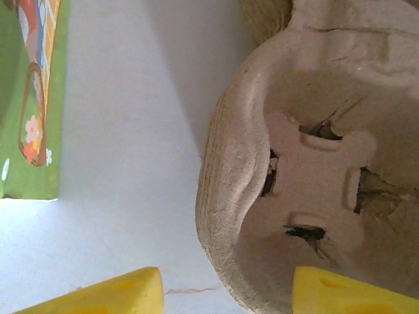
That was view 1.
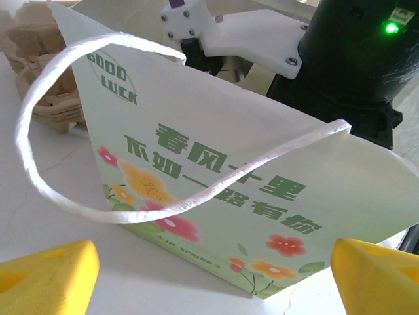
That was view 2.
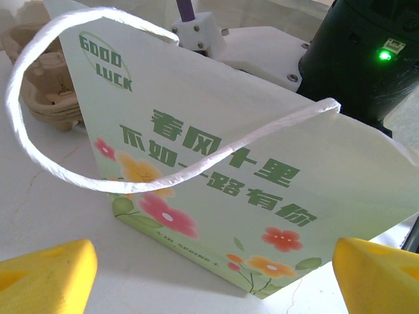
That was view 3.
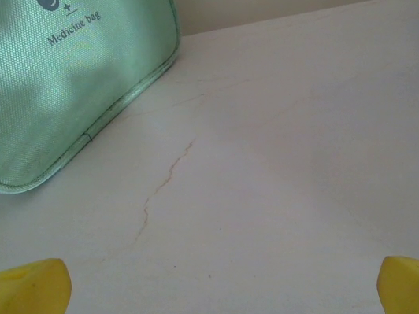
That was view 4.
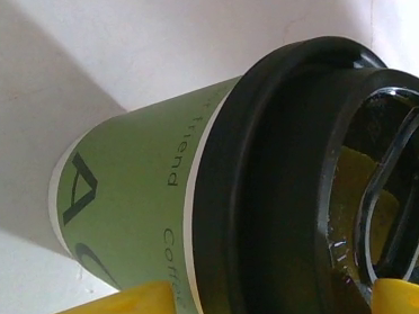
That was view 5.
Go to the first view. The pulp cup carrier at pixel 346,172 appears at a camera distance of 15.1 cm.
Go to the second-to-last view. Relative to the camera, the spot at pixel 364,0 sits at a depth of 39.8 cm.
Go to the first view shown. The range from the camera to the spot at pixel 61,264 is 16.3 cm.
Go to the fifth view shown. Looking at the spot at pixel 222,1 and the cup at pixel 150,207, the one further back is the spot at pixel 222,1.
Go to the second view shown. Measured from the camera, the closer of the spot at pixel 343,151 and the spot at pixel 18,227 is the spot at pixel 343,151.
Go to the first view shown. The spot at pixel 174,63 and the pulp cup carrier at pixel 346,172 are 10.9 cm apart.
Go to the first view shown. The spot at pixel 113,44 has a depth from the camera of 18.1 cm.
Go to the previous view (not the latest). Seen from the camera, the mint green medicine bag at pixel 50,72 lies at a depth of 24.1 cm.
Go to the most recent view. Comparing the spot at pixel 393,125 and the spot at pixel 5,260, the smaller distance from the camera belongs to the spot at pixel 393,125.
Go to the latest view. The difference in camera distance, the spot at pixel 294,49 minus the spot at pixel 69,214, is -5.7 cm.
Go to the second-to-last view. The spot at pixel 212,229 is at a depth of 19.2 cm.
